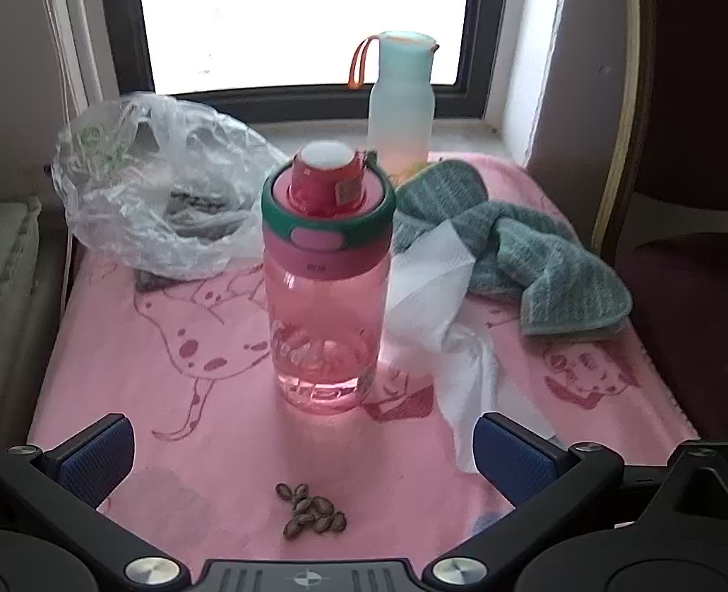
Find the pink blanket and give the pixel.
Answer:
(176, 361)

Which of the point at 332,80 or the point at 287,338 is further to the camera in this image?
the point at 332,80

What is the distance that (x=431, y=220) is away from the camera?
47.2 cm

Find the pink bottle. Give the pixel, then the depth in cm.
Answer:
(328, 283), 27.8 cm

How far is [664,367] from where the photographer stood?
1.307 feet

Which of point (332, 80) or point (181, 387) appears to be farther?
point (332, 80)

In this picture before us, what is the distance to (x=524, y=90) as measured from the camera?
591 millimetres

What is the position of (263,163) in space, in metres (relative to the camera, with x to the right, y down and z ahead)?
(-0.093, -0.124, 0.476)

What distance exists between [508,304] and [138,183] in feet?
1.114

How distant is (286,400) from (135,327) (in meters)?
0.145

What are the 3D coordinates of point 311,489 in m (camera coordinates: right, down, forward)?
(-0.030, 0.120, 0.308)

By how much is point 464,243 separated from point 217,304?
0.214 meters

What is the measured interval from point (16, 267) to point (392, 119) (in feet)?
1.322

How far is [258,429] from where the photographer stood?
33.7cm

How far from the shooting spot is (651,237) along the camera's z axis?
0.555 meters

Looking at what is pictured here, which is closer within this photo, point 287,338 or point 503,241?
point 287,338

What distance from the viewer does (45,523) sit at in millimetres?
65

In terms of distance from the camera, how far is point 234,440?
32.9 centimetres

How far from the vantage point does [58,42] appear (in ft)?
1.401
